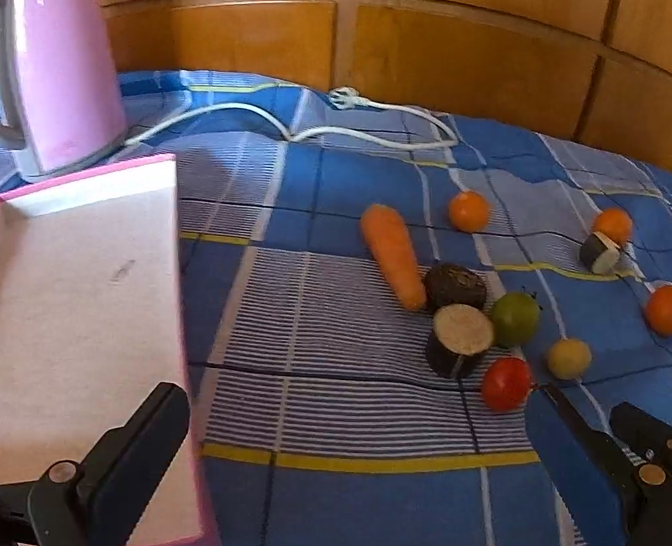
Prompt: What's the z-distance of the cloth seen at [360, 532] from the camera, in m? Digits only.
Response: 0.142

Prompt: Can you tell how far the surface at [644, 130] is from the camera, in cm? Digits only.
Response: 50.7

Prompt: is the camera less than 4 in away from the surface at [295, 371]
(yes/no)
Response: No

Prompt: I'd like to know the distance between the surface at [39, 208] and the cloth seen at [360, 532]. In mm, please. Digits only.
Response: 354

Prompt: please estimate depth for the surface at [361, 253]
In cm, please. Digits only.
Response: 28.4

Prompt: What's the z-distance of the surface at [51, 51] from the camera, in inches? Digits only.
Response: 10.3

